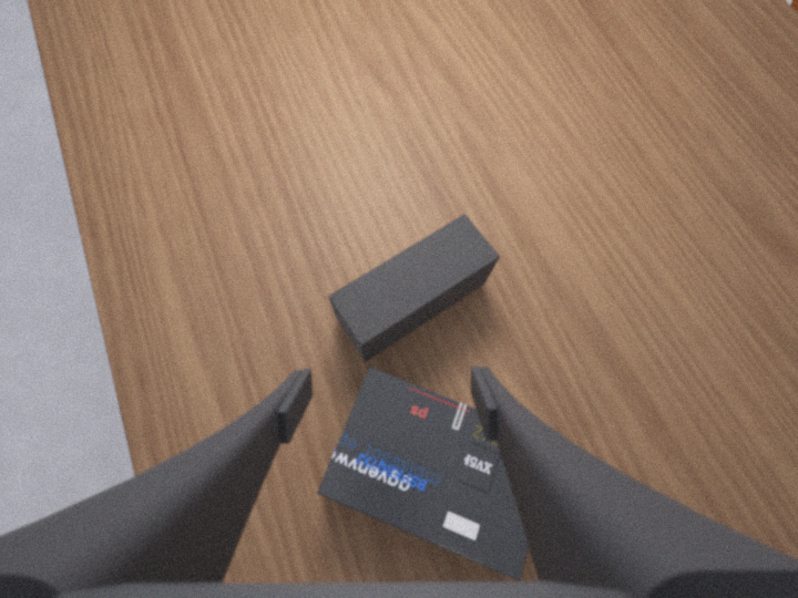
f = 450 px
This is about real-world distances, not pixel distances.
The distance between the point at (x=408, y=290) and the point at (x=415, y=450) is 13 centimetres.
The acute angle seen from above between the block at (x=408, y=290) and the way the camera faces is 52 deg.
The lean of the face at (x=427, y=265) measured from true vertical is 90 deg.
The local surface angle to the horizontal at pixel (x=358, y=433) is 0 deg.
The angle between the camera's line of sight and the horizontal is 70 deg.
